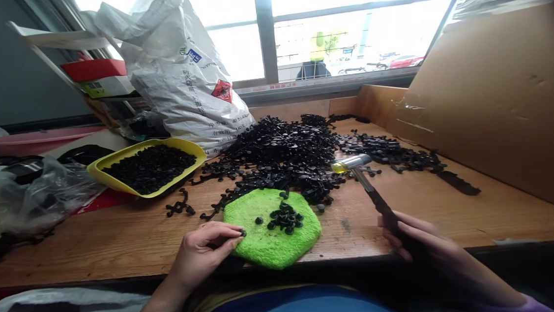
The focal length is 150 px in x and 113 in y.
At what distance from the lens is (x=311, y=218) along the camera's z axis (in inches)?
12.12

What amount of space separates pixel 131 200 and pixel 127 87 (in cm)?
49.9

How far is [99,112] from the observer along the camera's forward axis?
52.9 cm

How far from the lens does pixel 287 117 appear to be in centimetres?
93.1

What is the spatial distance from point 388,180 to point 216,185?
0.467m

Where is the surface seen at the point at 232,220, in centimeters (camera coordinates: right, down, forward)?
(-9.2, 17.5, 30.8)

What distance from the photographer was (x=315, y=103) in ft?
2.868

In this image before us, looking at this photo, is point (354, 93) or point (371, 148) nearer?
point (371, 148)

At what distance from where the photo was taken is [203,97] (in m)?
0.470

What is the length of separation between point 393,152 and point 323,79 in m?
0.573

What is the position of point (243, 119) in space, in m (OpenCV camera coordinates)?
(-0.133, -0.190, 0.594)

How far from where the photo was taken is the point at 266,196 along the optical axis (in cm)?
36.3

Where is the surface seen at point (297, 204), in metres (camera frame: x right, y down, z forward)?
(0.041, 0.137, 0.341)

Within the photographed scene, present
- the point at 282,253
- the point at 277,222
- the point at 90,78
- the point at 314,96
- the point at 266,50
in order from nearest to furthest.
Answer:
the point at 282,253, the point at 277,222, the point at 90,78, the point at 266,50, the point at 314,96

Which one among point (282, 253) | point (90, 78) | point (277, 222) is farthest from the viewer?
point (90, 78)

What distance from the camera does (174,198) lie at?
1.324ft

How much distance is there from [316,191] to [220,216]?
0.781 feet

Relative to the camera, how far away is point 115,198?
0.416 metres

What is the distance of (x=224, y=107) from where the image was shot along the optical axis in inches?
20.35

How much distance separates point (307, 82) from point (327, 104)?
19.5 cm

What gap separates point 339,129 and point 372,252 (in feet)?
2.032

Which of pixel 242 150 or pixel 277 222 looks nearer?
pixel 277 222

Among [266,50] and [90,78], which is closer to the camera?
[90,78]
